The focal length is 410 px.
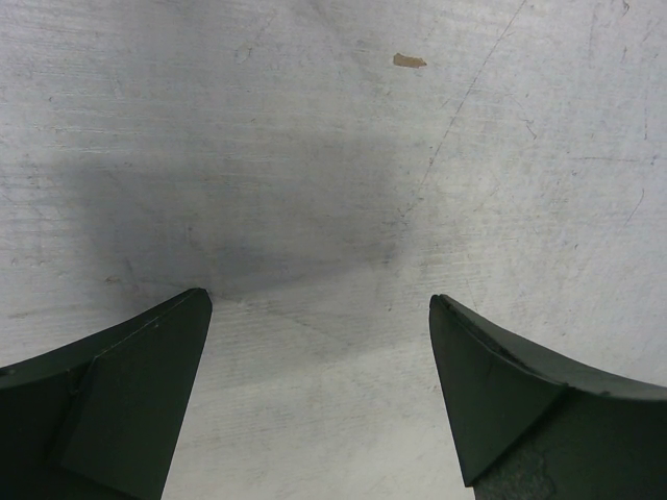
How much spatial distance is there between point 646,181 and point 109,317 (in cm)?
25.3

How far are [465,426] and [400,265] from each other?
0.080 metres

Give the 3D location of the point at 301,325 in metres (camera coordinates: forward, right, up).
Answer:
(0.176, -0.013, -0.030)

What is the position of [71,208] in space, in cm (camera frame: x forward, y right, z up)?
(12.4, -7.9, 1.4)

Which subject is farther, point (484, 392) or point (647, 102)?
point (647, 102)

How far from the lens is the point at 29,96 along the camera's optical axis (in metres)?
0.107

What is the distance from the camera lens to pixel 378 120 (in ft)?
0.467

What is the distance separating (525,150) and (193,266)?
141 millimetres

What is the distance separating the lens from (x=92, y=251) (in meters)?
0.132

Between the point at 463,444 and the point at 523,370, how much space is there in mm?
44

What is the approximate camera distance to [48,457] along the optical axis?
6.8 centimetres

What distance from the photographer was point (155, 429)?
108 millimetres

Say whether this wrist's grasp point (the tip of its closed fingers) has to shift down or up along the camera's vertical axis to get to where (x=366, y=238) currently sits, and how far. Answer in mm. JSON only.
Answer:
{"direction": "up", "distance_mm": 24}

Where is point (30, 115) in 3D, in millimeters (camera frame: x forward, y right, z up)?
(109, -81, 38)

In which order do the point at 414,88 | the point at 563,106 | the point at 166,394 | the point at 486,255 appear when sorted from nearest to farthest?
the point at 166,394 → the point at 414,88 → the point at 563,106 → the point at 486,255

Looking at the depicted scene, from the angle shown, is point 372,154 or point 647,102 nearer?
point 372,154

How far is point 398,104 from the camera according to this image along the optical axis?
0.142 m

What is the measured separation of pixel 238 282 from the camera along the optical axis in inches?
6.12

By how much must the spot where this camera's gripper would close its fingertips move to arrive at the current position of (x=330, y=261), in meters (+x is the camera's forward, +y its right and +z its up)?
(0.015, 0.005, 0.014)

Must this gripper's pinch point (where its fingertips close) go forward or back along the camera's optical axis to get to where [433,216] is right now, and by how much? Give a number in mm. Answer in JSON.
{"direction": "forward", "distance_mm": 21}

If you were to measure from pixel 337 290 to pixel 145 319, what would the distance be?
81 mm

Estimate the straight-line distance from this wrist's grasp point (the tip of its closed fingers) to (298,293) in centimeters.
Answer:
1.9

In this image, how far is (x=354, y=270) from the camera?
0.170 metres

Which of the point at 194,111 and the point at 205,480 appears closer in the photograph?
the point at 194,111

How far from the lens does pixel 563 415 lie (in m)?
0.063

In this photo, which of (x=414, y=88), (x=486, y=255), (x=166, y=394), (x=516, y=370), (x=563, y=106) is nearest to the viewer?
(x=516, y=370)

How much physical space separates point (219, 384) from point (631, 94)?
0.711 ft
